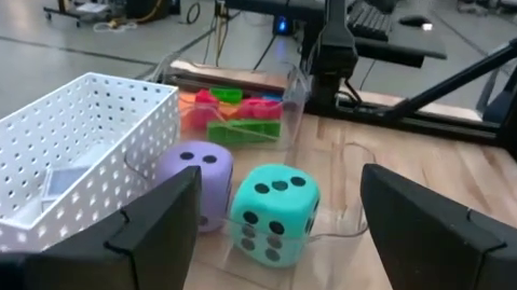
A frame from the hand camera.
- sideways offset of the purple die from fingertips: left: 0.071 m
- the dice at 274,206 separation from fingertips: 0.253 m
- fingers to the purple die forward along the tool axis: 0.283 m
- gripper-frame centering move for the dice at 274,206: right: 0.012 m / down: 0.149 m
